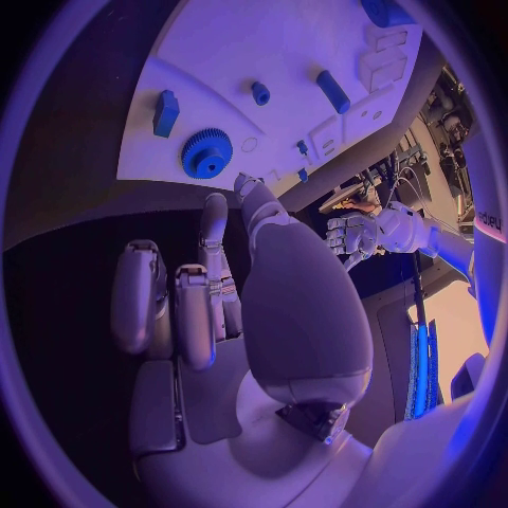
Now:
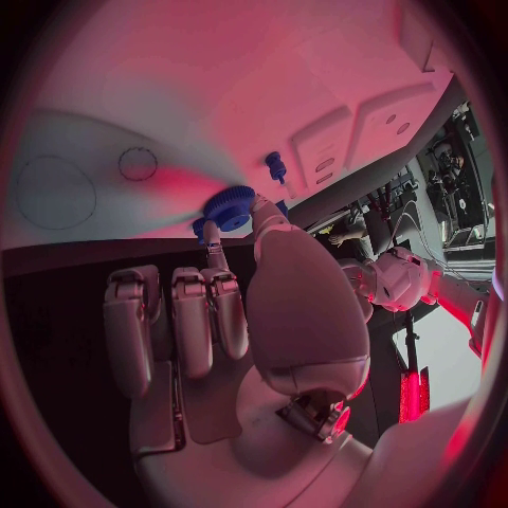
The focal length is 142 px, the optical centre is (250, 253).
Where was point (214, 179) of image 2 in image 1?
[273, 154]
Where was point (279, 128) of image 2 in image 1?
[304, 130]
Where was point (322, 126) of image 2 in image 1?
[323, 126]
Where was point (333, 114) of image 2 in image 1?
[329, 120]
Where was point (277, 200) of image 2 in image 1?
[300, 168]
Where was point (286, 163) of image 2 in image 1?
[307, 145]
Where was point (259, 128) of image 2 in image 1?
[296, 131]
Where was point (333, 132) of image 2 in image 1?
[330, 128]
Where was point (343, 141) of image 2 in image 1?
[336, 130]
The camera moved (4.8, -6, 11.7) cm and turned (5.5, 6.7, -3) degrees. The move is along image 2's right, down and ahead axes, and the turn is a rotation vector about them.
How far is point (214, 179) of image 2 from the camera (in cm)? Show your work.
Same point in image 1: (273, 154)
Lens distortion: too large to triangulate
Estimated depth: about 10.8 cm
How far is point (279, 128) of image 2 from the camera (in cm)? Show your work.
Same point in image 1: (304, 130)
Lens distortion: too large to triangulate
Estimated depth: about 8.3 cm
